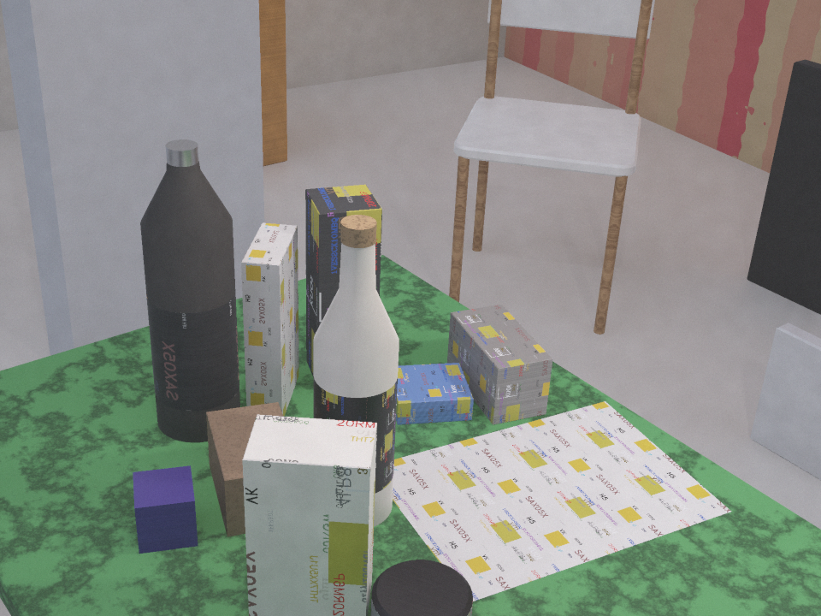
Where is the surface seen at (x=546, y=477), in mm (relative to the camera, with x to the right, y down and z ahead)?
(138, 173, 1105)

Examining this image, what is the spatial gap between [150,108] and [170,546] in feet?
4.872

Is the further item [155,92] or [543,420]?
[155,92]

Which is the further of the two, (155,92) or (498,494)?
(155,92)

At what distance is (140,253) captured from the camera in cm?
242.0

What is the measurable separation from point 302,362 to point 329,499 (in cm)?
44.6

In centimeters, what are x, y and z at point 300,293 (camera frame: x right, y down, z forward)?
(-14.4, -2.0, 142.6)

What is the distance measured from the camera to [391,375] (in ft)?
3.148

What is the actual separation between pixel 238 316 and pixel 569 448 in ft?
1.516

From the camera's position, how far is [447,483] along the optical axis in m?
1.090

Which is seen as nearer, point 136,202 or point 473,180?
point 136,202

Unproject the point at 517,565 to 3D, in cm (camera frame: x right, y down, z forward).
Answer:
(9.8, 23.5, 99.0)

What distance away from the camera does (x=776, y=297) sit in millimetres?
2993

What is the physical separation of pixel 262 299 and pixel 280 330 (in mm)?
40

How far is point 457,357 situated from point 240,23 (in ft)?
4.416

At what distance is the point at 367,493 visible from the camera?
84.0 cm

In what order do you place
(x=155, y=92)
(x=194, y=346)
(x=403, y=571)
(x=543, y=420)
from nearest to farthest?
(x=403, y=571)
(x=194, y=346)
(x=543, y=420)
(x=155, y=92)

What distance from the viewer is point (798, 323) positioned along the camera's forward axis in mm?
2867

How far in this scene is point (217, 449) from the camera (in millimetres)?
1014

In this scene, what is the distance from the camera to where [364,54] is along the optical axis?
4.525 meters

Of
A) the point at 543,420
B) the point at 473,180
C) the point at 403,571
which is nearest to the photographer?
the point at 403,571

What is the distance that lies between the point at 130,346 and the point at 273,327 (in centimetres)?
26.5

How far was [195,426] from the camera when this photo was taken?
1123mm
